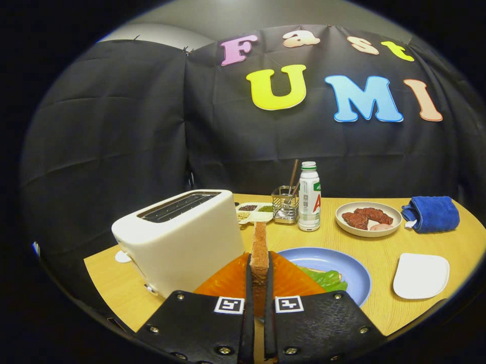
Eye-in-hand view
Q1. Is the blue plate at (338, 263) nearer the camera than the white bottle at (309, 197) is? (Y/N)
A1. Y

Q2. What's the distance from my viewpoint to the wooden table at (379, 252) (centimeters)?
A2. I'd say 23.4 cm.

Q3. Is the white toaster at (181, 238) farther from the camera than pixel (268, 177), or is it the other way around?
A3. Farther: pixel (268, 177)

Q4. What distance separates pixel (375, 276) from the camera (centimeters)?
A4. 17.5 cm, roughly.

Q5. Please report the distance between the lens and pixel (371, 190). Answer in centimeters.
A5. About 59.1 cm.

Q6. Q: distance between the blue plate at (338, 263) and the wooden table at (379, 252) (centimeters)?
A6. It comes to 12.5 cm.

